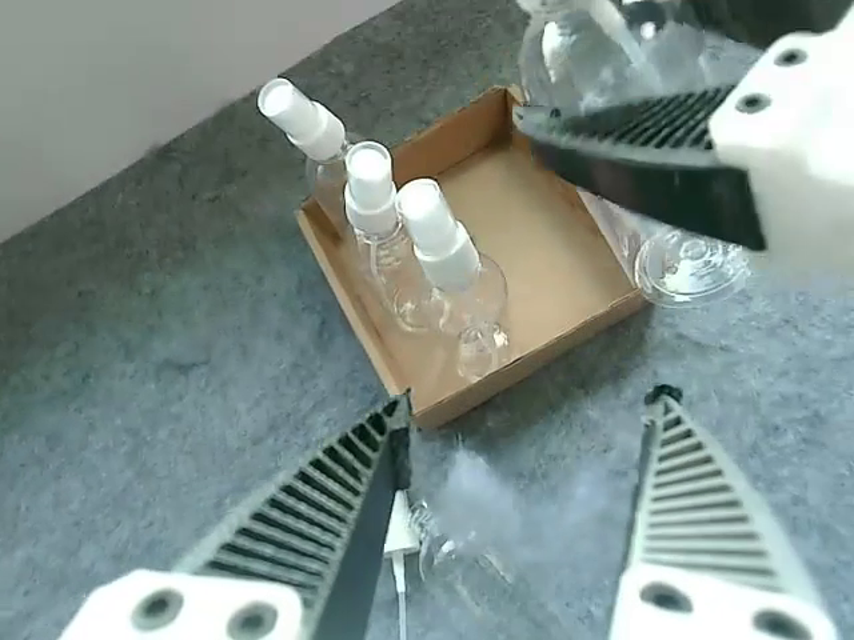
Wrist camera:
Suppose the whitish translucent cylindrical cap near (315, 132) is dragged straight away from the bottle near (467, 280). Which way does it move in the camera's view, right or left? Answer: Left
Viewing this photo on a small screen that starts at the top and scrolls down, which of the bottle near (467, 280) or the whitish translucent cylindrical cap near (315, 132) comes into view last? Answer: The bottle
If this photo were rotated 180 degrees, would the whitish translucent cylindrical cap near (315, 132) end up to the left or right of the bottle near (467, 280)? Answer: Right
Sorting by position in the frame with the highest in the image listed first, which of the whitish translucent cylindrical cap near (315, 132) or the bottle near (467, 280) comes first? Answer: The whitish translucent cylindrical cap
